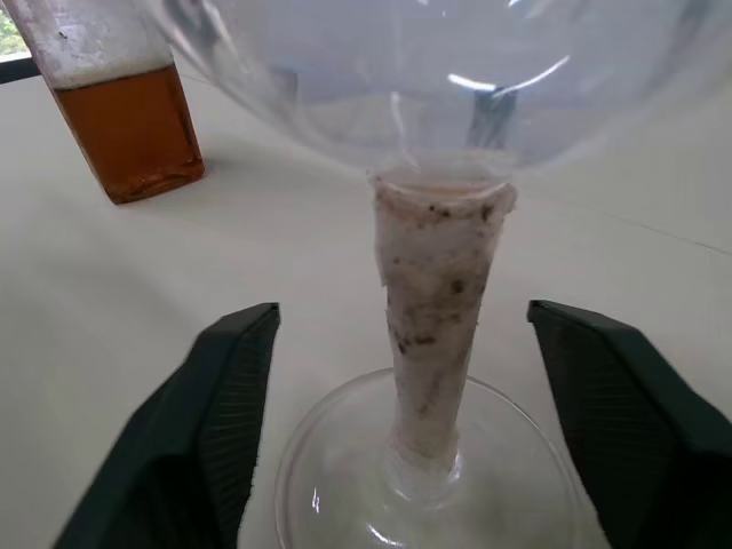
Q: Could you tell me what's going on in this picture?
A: Two dark gripper fingers are on either side of the stem of a clear glass on a pale surface, with a clear container of reddish-brown liquid behind it.
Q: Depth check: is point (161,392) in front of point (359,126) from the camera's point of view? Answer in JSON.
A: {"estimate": true}
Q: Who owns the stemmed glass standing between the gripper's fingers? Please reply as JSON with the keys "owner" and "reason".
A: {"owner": null, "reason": "The photo doesn't show who the glass belongs to."}
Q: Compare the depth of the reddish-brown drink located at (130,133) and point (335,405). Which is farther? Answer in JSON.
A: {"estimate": "reddish-brown drink located at (130,133)"}
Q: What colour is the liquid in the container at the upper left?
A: Reddish-brown, like amber
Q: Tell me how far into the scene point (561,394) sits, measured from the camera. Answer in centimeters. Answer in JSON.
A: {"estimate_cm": 8.7}
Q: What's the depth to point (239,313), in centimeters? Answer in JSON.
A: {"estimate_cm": 9.6}
